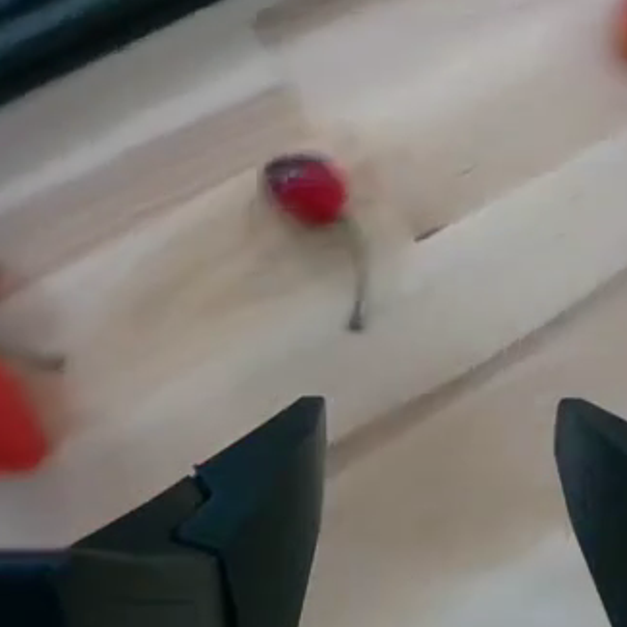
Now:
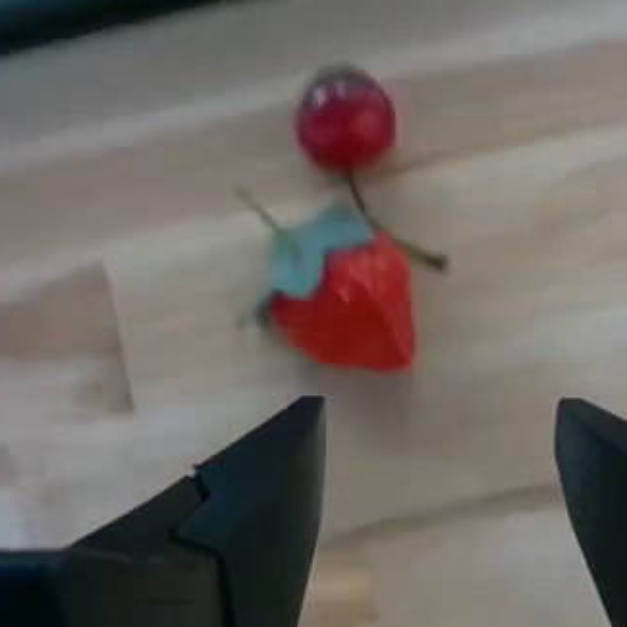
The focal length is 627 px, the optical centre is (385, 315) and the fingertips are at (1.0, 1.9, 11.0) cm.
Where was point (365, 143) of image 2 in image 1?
out of view
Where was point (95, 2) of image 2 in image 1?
out of view
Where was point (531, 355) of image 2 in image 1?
[158, 417]
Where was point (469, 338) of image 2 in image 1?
[99, 419]
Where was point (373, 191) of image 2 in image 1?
out of view
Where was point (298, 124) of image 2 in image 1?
out of view
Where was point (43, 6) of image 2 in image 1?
out of view
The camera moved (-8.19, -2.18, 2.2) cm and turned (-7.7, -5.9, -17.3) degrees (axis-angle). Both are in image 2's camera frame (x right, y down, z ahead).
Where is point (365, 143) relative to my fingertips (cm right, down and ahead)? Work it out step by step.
In image 1: out of view, so can't triangulate
Depth: about 14.3 cm
Right of the camera = (x - centre x) * depth / focal length = (365 - 385) * 14.3 / 627 = -0.5 cm
Down from the camera = (y - centre y) * depth / focal length = (143 - 315) * 14.3 / 627 = -3.9 cm
Offset = (right, down, depth) - fingertips = (-0.5, -3.9, 14.3) - (1.0, 1.9, 11.0) = (-1.5, -5.8, 3.3) cm
Would closing now pinch that exact spot? no
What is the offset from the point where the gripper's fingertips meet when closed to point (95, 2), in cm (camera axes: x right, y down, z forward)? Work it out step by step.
In image 1: out of view, so can't triangulate
Depth: about 15.1 cm
Right of the camera = (x - centre x) * depth / focal length = (95 - 385) * 15.1 / 627 = -7.0 cm
Down from the camera = (y - centre y) * depth / focal length = (2 - 315) * 15.1 / 627 = -7.5 cm
Offset = (right, down, depth) - fingertips = (-7.0, -7.5, 15.1) - (1.0, 1.9, 11.0) = (-8.0, -9.4, 4.1) cm
Would closing now pinch that exact spot? no
